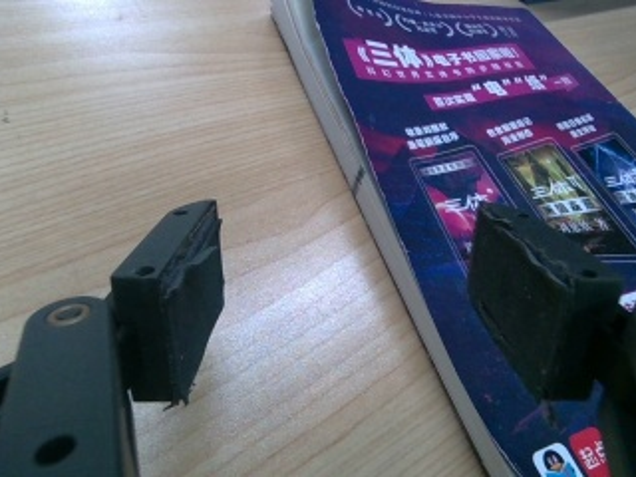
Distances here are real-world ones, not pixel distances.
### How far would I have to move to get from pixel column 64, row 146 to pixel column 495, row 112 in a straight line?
18.8 cm.

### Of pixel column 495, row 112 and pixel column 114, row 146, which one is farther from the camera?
Pixel column 495, row 112.

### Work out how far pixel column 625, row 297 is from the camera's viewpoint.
16.2 cm.

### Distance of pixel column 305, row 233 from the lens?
15.7 cm.

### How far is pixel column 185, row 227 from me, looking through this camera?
8.8 cm.

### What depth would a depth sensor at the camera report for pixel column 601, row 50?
29.8 cm.

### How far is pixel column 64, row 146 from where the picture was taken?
15.5 cm.

